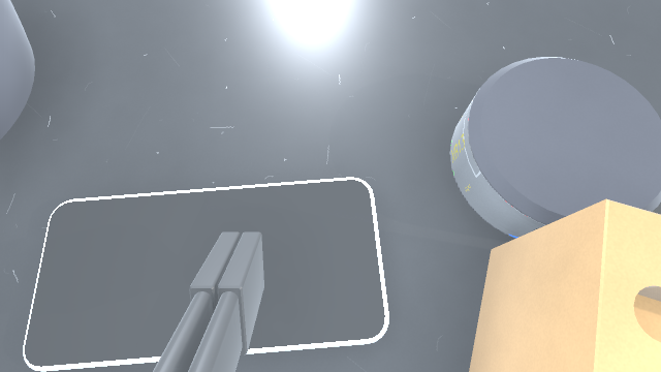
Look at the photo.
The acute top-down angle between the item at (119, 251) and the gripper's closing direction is 4 deg.
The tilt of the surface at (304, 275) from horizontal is 0 deg.
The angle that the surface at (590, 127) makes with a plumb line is 90 deg.
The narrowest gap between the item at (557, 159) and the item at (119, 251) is 4.2cm.
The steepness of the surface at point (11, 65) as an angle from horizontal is 69 deg.
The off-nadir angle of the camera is 20 deg.
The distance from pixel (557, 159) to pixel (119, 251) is 19.5cm.
